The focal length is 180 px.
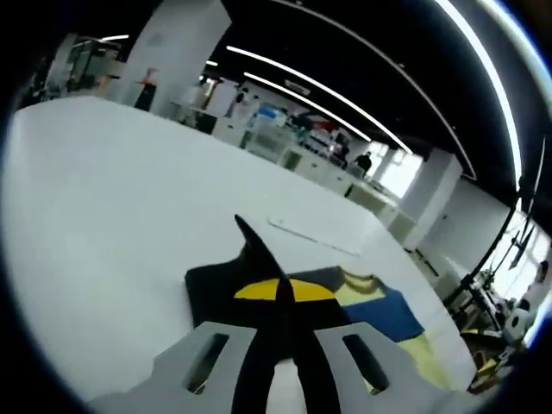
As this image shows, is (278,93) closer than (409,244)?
No

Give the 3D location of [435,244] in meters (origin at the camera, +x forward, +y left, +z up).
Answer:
(3.490, -4.008, -1.106)

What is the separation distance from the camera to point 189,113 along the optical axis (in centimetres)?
240.3

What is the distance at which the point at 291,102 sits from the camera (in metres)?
6.052

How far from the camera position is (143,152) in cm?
40.4

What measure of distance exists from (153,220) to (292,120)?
21.285 ft

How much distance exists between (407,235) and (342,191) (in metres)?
2.380

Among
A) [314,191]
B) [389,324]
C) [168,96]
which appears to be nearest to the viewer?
[389,324]

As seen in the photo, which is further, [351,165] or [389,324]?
[351,165]

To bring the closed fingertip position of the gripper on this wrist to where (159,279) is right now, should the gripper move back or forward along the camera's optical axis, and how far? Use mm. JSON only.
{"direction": "forward", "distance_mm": 50}

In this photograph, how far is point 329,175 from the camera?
2404 millimetres

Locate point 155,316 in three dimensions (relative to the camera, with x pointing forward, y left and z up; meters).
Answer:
(0.131, 0.138, -0.122)

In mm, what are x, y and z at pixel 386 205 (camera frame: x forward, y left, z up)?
(2692, -1701, -52)

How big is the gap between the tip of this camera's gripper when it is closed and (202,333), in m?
0.077

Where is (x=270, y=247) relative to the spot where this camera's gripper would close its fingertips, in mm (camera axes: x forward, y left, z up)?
(223, 23, -37)

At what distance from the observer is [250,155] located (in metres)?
0.888

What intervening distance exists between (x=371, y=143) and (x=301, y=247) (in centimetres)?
702.4

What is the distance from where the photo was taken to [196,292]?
18.5 centimetres

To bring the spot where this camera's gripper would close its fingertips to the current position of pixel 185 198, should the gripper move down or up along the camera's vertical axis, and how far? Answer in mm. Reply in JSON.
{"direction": "up", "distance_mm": 58}

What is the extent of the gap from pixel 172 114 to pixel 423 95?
403.5 cm

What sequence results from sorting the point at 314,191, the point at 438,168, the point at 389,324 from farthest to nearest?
the point at 438,168 > the point at 314,191 > the point at 389,324

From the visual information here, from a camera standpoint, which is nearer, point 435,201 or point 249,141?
point 249,141

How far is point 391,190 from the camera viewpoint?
16.502ft

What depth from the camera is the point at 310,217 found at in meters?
0.565

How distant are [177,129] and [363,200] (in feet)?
10.620

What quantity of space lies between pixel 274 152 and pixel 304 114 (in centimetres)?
461.6

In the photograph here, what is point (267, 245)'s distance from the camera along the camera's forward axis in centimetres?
35.2
